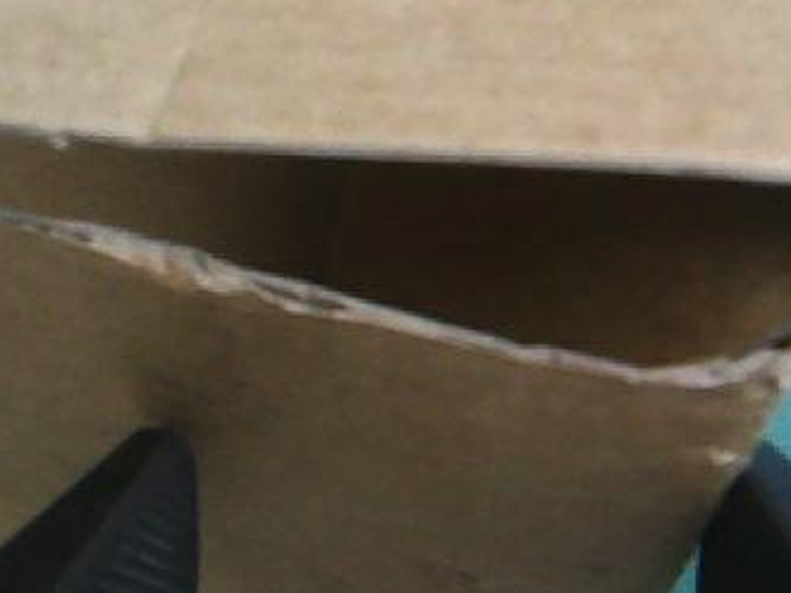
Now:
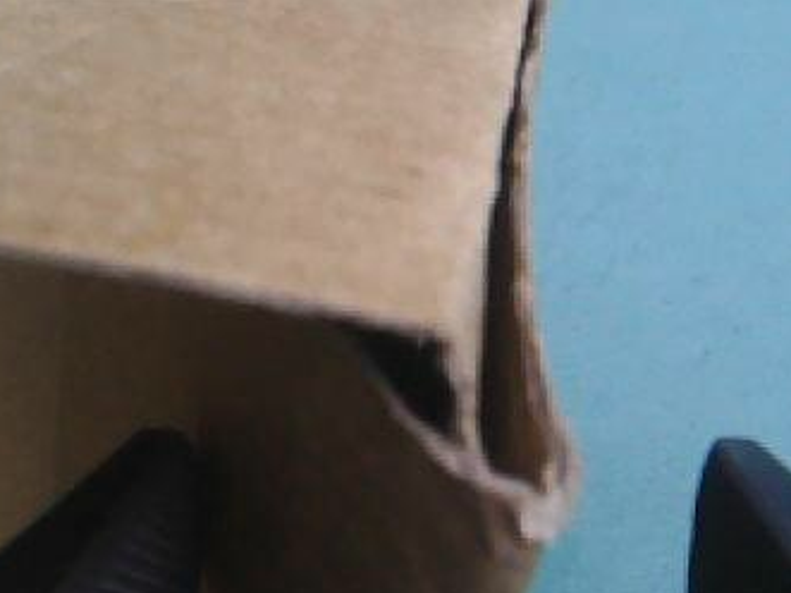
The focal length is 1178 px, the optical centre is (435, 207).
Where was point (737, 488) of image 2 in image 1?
on the gripper
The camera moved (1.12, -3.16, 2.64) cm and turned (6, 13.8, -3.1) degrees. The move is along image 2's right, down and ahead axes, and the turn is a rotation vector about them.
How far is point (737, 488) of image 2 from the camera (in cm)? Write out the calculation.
In image 1: it moves with the camera, so can't triangulate
Depth: about 10.6 cm
